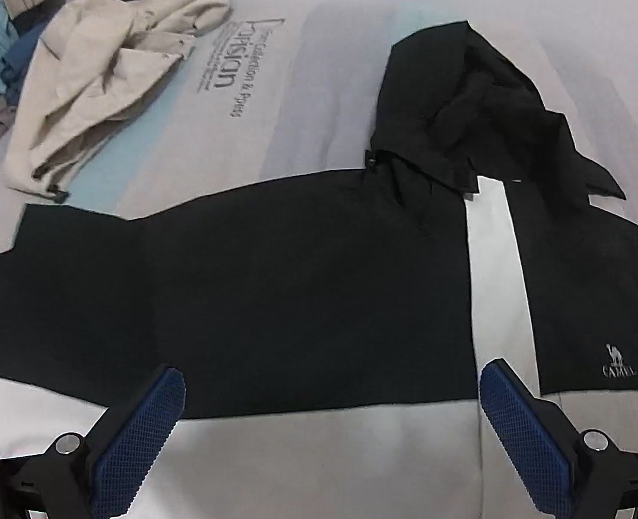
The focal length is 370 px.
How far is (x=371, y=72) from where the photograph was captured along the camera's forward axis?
441mm

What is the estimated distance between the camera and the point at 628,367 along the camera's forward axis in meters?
0.212

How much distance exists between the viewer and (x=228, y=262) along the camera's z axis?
10.69 inches

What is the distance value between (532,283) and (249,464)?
247 millimetres

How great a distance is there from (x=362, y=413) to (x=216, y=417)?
0.296ft

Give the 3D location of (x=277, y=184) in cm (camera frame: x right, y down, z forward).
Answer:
(-3.7, -6.6, 31.6)

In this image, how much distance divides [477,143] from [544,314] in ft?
0.629

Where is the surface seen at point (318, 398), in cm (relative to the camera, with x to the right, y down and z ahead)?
(-0.1, 8.6, 21.5)

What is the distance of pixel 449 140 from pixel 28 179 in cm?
48.8

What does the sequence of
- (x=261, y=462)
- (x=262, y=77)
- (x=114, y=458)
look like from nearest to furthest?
(x=114, y=458)
(x=261, y=462)
(x=262, y=77)

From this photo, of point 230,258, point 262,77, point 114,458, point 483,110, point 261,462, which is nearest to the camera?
point 114,458

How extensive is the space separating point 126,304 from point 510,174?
0.366m

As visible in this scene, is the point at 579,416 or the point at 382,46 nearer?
the point at 579,416

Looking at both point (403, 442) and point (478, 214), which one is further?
point (478, 214)

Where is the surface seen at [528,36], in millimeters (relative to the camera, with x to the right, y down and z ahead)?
(406, -443, 527)

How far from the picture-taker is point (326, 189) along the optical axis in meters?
0.308

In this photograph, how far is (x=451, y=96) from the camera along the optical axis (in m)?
0.364

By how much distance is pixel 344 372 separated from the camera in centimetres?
22.5

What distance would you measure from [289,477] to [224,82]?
45.5 centimetres

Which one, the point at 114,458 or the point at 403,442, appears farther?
the point at 403,442

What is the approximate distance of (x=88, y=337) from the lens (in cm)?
22.6

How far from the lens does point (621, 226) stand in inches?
11.52

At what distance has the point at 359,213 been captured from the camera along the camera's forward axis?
289 mm
